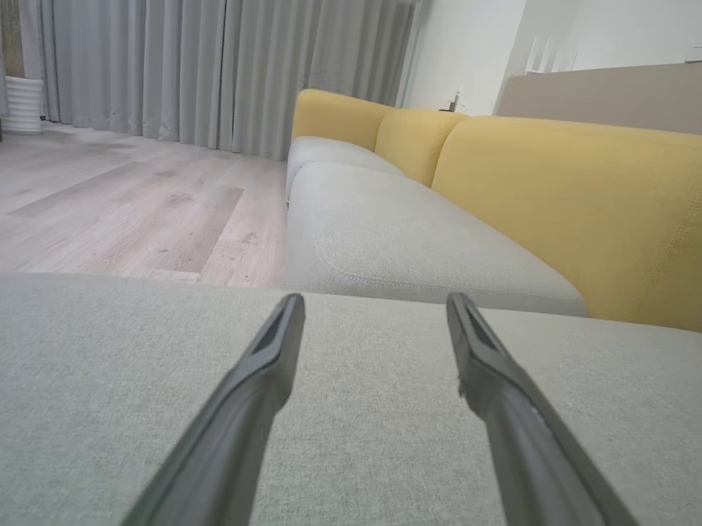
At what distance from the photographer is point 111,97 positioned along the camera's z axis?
3.114 m

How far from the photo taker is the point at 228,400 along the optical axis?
7.1cm

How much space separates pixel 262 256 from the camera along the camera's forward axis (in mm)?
1370

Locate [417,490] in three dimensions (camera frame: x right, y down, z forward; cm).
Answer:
(3.6, 12.4, 18.4)

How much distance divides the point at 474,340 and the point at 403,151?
2.055m

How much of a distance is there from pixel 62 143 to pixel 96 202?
1.359 meters

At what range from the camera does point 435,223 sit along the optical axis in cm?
80.7

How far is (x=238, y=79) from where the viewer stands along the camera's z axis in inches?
126.39

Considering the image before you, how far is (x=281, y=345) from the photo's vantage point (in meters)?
0.085

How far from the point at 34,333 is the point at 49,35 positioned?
12.593 ft

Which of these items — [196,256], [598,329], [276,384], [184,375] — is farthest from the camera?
[196,256]

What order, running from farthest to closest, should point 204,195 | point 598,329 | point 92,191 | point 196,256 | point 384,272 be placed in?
point 204,195 → point 92,191 → point 196,256 → point 384,272 → point 598,329

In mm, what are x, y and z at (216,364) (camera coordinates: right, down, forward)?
(-95, 72, 254)

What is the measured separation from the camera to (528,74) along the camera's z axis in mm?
1529

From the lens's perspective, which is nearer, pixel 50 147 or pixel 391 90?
pixel 50 147

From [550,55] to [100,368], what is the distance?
6.733 ft

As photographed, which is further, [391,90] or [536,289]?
[391,90]

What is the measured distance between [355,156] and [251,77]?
1924 millimetres

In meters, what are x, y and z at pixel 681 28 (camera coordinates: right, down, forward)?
(1.125, -0.807, 1.113)

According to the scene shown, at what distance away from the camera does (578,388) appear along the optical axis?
289mm

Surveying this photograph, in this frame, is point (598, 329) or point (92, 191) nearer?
point (598, 329)

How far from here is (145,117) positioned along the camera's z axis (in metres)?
3.214

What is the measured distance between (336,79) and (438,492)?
3.631 meters
